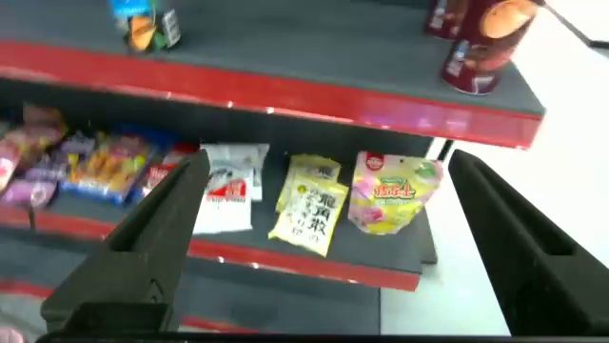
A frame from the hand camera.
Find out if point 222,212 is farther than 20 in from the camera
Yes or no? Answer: Yes.
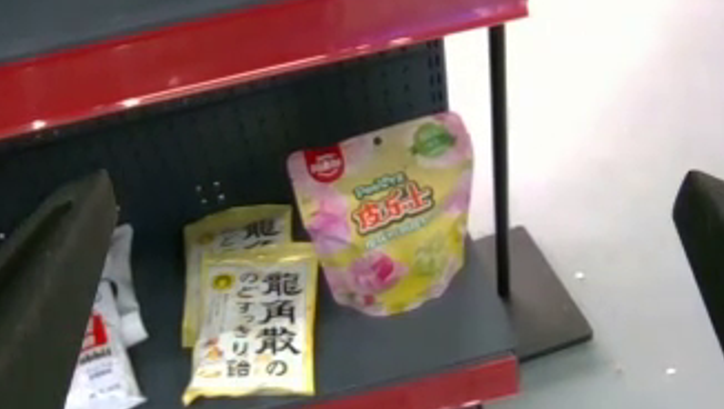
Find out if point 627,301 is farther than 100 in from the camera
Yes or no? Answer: No.
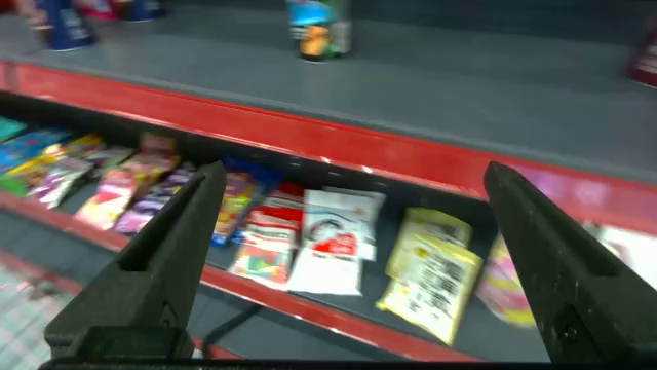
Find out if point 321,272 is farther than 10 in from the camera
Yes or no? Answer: Yes.
